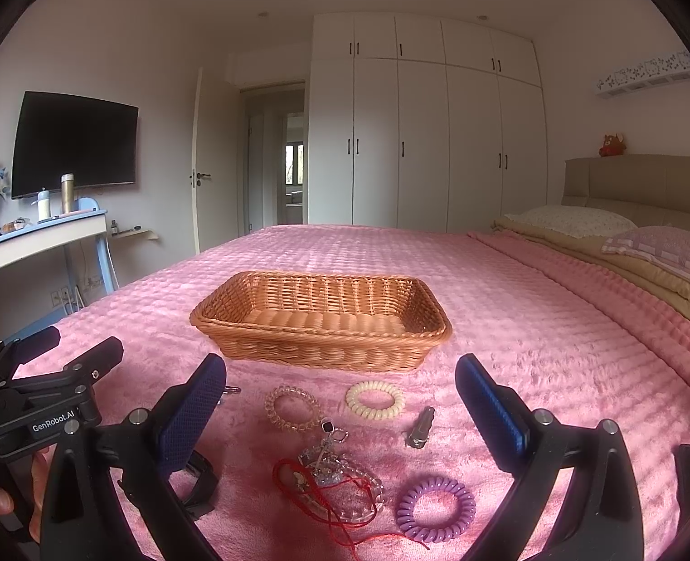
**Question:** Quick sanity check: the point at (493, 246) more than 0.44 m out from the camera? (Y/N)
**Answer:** Y

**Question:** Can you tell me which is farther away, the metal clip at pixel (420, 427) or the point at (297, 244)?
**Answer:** The point at (297, 244)

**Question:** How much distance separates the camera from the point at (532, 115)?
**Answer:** 1.71 m

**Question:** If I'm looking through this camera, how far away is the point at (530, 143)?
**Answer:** 1.79 m

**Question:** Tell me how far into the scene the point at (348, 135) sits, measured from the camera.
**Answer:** 1.97 m

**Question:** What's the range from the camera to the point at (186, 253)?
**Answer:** 2.08 m

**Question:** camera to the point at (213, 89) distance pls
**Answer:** 1.94 m

